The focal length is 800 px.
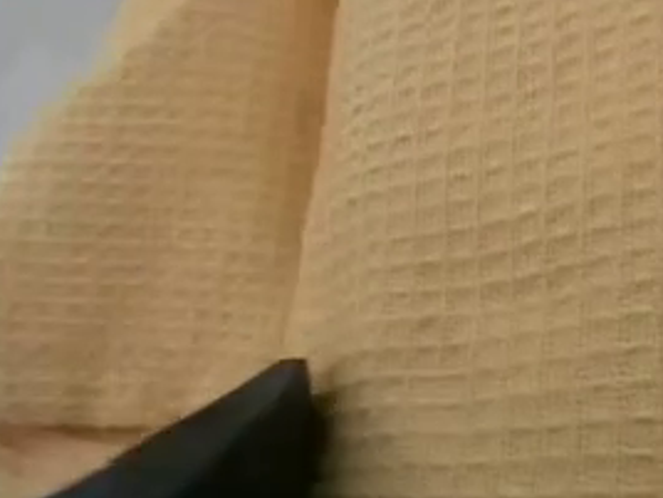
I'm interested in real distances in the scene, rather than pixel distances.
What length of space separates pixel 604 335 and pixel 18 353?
0.094 metres

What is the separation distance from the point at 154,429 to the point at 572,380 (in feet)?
0.240

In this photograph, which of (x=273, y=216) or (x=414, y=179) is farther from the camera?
(x=273, y=216)

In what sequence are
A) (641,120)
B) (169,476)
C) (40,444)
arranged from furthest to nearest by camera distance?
(40,444)
(641,120)
(169,476)

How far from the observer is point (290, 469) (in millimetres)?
96

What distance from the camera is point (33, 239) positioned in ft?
0.460

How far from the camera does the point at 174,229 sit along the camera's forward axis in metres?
0.141

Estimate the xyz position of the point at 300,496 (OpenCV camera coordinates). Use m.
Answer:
(-0.003, 0.030, 0.099)

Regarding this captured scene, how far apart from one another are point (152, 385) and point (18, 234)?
1.32 inches

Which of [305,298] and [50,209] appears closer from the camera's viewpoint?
[305,298]

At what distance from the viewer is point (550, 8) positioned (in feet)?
0.362

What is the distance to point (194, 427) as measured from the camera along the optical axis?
0.287 feet

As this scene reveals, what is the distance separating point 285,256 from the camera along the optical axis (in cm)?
13.7

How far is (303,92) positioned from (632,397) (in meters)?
0.085

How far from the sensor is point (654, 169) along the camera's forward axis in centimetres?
9.3

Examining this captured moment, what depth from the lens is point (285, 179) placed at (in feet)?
0.463

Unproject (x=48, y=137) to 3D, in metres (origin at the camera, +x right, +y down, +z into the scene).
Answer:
(-0.047, -0.019, 0.146)

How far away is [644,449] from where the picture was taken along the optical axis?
81 millimetres

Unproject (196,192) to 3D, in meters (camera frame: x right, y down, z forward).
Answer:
(-0.022, -0.010, 0.142)

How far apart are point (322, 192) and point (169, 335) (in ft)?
0.118

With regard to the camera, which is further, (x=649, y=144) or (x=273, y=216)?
(x=273, y=216)

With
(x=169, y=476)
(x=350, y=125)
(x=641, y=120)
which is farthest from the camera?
(x=350, y=125)
